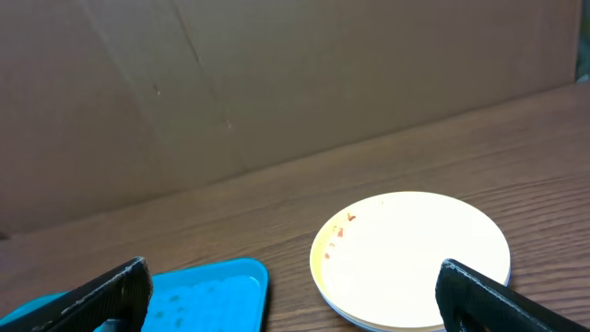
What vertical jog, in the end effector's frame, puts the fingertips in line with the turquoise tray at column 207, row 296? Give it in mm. You'd move 221 millimeters down.
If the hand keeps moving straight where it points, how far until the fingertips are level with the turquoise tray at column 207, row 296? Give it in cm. That'd be 18.7 centimeters.
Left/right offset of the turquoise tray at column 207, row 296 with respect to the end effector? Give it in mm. Roughly 102 millimeters to the left.
